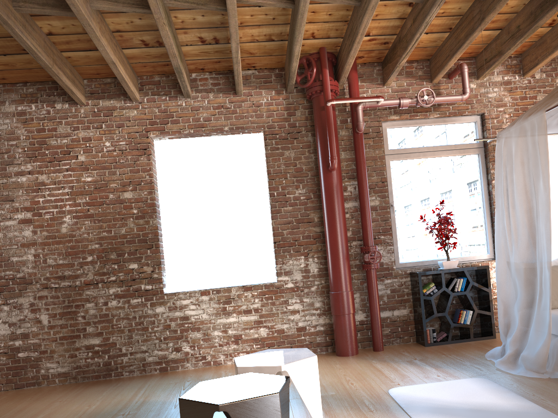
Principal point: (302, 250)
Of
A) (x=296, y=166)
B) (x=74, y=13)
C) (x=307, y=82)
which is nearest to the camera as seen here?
(x=74, y=13)

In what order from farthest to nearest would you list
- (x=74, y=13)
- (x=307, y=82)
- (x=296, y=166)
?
1. (x=296, y=166)
2. (x=307, y=82)
3. (x=74, y=13)

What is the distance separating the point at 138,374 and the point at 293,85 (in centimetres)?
370

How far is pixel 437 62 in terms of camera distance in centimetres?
558

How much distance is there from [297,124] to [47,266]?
3234 millimetres

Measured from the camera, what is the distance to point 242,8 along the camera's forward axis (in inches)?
171

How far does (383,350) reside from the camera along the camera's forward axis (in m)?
5.45

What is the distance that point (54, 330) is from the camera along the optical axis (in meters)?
5.32

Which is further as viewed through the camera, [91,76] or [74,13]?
[91,76]

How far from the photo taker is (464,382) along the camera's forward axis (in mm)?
3882

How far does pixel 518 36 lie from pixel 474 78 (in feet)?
3.09

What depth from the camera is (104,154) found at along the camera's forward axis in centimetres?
541

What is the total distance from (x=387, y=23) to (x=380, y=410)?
373cm

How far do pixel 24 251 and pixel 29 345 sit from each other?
1.03 m

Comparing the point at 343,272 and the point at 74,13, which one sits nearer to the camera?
the point at 74,13

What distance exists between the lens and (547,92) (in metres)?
5.96

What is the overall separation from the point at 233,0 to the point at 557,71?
433 cm

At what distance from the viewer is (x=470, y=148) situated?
5915mm

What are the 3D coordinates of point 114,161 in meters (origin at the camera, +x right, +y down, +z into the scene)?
(-2.13, -1.00, 5.42)

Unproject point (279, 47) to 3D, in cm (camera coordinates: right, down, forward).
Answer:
(-26, -217, 513)

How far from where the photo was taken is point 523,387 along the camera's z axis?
3.64m

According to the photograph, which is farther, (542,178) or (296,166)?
(296,166)

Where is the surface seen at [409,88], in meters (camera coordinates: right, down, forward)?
(1.27, -1.95, 5.78)
